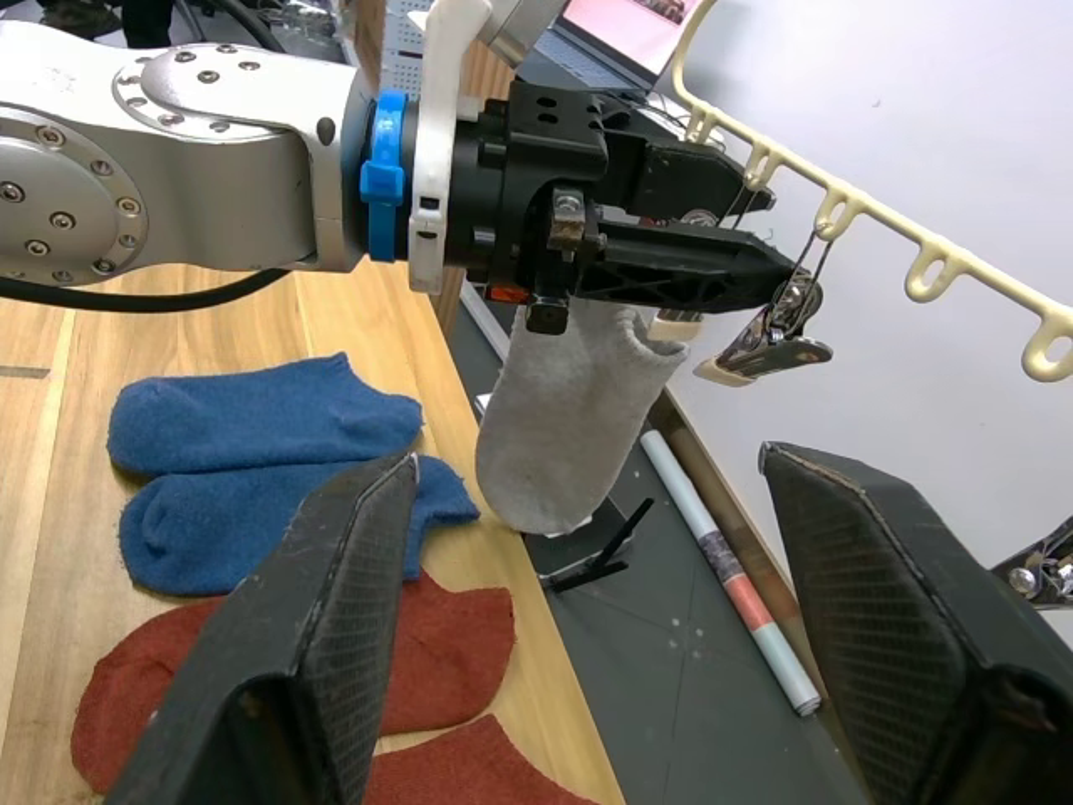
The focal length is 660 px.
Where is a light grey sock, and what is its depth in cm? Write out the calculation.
Position in the image: (575, 393)
Edges: (500, 376), (628, 450)
Apparent size = sqrt((628 - 500)**2 + (450 - 376)**2) = 148 px
Actual size ~ 6.8 cm
Depth = focal length * actual size / apparent size = 660 * 6.8 / 148 = 30.3 cm
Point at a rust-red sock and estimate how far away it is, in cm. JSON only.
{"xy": [471, 763], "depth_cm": 28.7}
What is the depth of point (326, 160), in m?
0.18
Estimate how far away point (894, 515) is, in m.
0.07
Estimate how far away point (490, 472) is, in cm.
33.5
